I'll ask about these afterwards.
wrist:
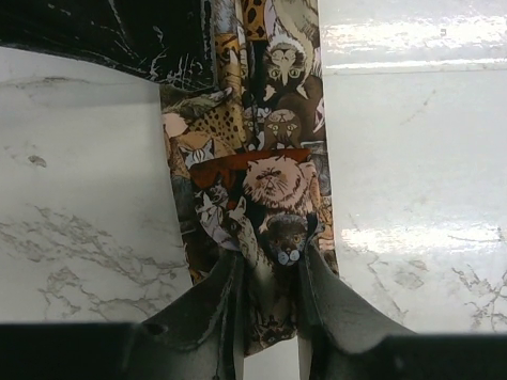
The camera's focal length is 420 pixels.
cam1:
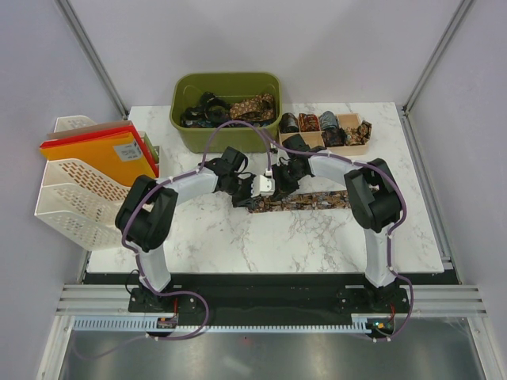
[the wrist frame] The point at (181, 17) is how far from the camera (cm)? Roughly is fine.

About 12 cm from the camera.

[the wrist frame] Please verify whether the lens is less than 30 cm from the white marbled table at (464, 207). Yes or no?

Yes

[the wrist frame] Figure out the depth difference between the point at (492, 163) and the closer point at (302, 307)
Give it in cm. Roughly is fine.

The point at (492, 163) is 7 cm farther back.

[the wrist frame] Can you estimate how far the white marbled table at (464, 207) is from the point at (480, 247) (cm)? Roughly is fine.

My estimate is 2 cm.

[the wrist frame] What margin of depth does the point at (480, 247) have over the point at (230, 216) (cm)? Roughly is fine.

3 cm.

